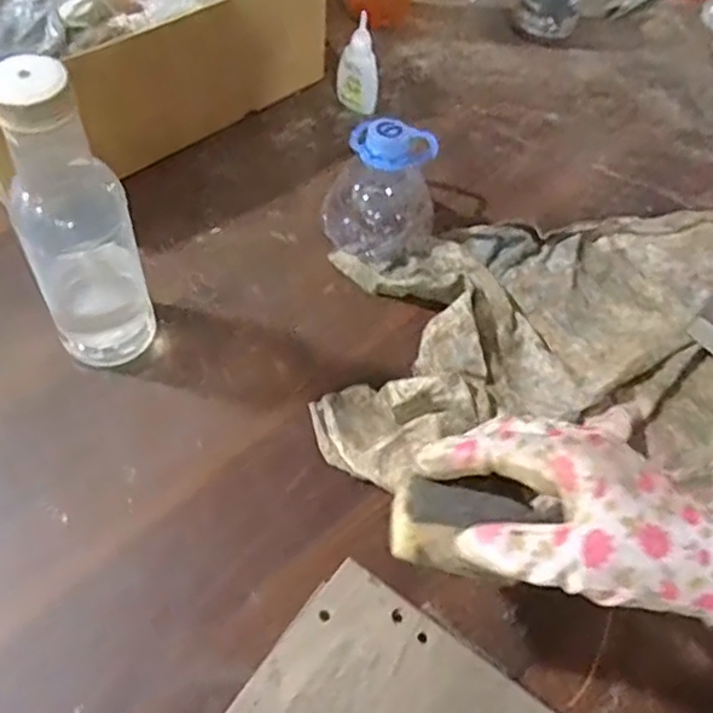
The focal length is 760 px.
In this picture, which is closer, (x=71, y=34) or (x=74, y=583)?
(x=74, y=583)

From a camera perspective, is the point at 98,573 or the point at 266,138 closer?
the point at 98,573

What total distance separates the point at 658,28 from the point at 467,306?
0.46m

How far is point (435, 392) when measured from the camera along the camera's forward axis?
1.620 ft

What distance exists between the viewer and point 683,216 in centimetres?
63.2

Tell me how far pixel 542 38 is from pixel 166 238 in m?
0.44

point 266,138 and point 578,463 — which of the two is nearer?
point 578,463

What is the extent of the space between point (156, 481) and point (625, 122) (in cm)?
53.7

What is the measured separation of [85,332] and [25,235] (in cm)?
8.9

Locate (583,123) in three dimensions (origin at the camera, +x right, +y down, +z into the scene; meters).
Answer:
(0.212, -0.217, 0.708)

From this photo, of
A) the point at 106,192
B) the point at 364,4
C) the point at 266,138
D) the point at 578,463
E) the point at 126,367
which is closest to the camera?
the point at 578,463

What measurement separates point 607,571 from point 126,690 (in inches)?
10.44

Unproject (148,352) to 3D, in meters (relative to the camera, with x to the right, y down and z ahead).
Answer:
(-0.145, -0.003, 0.527)

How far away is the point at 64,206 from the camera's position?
419mm

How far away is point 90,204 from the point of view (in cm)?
43.0

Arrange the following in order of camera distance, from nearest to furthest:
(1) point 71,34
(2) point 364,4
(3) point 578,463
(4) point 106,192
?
(3) point 578,463
(4) point 106,192
(1) point 71,34
(2) point 364,4

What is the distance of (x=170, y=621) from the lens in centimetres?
43.4

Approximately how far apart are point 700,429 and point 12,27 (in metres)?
0.53

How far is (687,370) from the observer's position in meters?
0.55

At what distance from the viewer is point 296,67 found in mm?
672

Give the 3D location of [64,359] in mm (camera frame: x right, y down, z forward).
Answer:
(-200, 2, 520)

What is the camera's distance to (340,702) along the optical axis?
0.37 metres

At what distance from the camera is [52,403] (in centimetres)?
50.3
